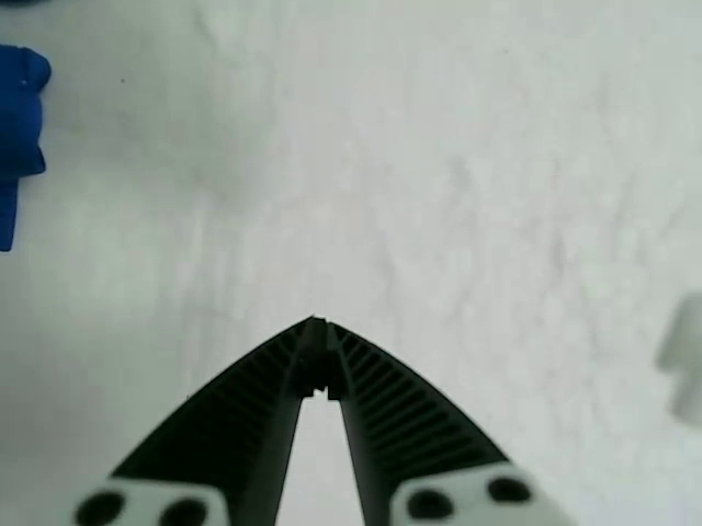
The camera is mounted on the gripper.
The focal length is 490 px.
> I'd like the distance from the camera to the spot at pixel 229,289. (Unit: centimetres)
16.5 centimetres.
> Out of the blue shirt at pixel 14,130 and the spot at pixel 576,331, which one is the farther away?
The spot at pixel 576,331.
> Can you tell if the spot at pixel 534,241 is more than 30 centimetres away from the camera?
Nope.
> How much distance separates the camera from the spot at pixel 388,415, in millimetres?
95 millimetres.
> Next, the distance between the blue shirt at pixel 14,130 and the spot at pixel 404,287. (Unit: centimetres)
11.7 centimetres.
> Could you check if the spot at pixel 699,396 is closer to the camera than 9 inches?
Yep.
